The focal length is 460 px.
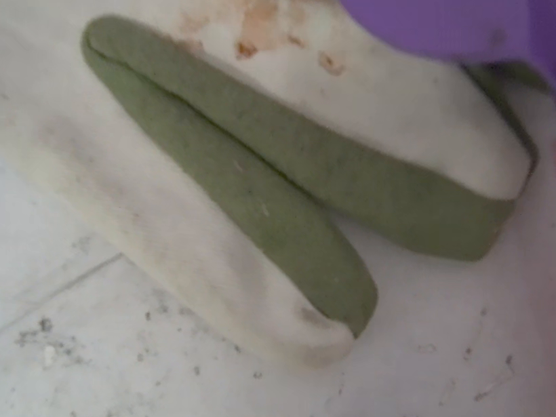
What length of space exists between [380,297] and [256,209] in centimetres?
3.3

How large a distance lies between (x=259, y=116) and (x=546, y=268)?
2.72 inches

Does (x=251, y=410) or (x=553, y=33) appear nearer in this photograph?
(x=553, y=33)

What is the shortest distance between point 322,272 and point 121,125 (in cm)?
5.1

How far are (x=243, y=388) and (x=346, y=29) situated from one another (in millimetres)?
76

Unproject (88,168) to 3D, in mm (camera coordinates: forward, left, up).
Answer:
(102, 39, 7)

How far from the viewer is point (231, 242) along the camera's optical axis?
0.095m

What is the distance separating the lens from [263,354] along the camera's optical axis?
0.309ft

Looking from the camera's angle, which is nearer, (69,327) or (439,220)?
(439,220)

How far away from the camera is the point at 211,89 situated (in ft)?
0.325

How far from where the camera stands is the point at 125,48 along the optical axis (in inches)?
4.03

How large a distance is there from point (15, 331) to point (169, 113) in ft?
0.204

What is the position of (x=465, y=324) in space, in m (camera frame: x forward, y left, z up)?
(0.097, -0.042, -0.024)

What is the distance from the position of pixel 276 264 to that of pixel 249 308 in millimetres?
10

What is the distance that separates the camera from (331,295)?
89 millimetres

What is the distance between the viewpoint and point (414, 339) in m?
0.098

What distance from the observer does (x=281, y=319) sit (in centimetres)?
9.0

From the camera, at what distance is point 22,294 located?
0.113 m

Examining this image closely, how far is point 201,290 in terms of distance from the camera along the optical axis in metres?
0.095

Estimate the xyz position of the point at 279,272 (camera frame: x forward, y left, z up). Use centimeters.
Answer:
(9.1, -0.1, -1.2)

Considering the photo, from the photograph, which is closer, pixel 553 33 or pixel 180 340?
pixel 553 33
